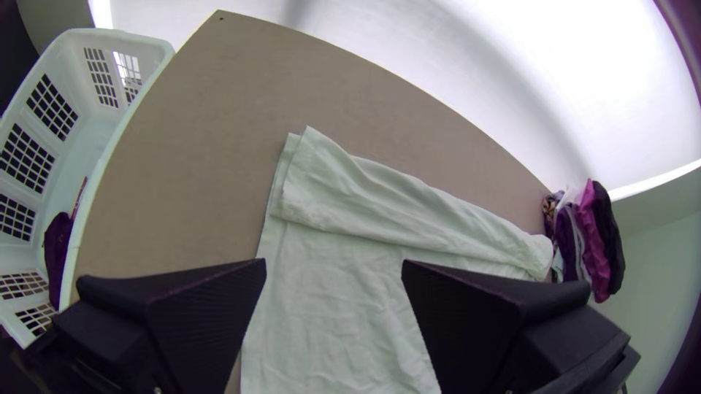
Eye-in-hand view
Q1. Distance of the surface at (515, 44) from the lens? Reply in plain English.
A1. Looks like 31.3cm.

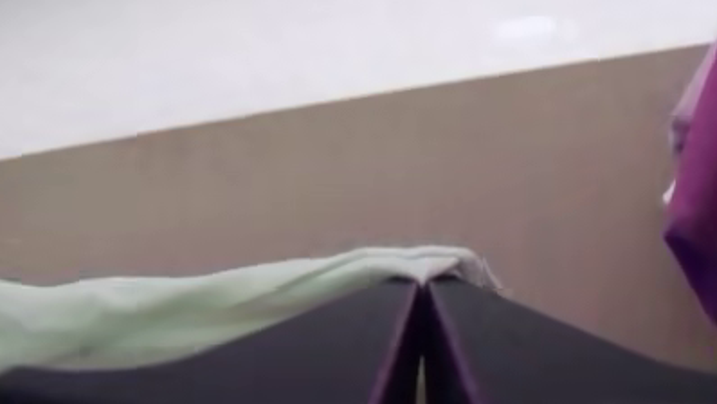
Q2. Distance of the surface at (289, 244) from the lens? Reply in plain English.
A2. Looks like 31.9cm.

